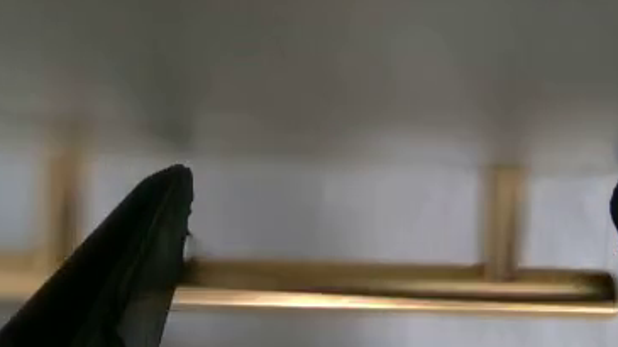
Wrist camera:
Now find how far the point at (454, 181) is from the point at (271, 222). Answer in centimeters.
about 17.7 cm
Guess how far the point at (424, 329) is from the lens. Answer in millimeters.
about 516 mm
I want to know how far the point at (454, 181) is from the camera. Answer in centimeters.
about 51.4 cm
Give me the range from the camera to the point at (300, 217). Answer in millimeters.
about 528 mm
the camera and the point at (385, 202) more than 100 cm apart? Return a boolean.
false
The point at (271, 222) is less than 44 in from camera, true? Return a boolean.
true
